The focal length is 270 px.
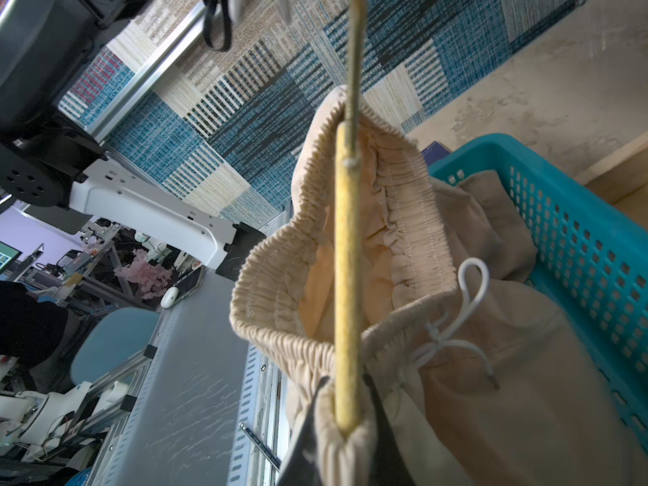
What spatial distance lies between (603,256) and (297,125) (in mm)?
620

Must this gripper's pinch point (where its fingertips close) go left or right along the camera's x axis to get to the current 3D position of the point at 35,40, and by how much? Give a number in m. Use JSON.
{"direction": "left", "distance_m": 0.268}

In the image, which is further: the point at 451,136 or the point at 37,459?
the point at 37,459

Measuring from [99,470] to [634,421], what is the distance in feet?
2.87

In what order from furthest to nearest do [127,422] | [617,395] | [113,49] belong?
[127,422] → [113,49] → [617,395]

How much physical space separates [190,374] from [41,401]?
526 millimetres

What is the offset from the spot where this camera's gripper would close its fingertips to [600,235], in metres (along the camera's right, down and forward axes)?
(0.180, -0.055, 0.076)

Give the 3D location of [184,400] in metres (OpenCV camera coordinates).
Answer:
(-0.271, 0.288, 0.561)

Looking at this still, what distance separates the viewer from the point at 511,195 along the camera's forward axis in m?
0.28

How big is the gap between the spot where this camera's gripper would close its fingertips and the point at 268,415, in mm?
372

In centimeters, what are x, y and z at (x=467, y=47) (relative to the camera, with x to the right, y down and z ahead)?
(31.6, -39.9, 57.3)

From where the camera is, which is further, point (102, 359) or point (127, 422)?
point (102, 359)

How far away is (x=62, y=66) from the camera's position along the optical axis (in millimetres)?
284

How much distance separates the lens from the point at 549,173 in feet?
0.69

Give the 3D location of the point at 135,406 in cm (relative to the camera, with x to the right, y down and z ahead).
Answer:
(-43.4, 35.3, 67.1)

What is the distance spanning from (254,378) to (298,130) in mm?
516

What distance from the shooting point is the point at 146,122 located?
65.4 cm

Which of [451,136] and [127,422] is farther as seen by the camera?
[127,422]

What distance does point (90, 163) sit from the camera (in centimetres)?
37.7

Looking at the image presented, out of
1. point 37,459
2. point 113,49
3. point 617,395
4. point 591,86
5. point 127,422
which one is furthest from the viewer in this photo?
point 37,459

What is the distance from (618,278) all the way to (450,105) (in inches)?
19.25

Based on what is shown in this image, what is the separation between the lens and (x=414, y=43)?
56.7cm

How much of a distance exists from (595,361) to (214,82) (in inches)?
28.96

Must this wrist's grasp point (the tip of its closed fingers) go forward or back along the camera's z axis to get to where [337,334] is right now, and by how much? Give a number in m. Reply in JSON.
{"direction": "back", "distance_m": 0.020}

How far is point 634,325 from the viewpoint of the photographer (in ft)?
0.56

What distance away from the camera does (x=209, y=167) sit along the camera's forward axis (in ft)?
2.39

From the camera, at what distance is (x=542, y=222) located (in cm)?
23.6
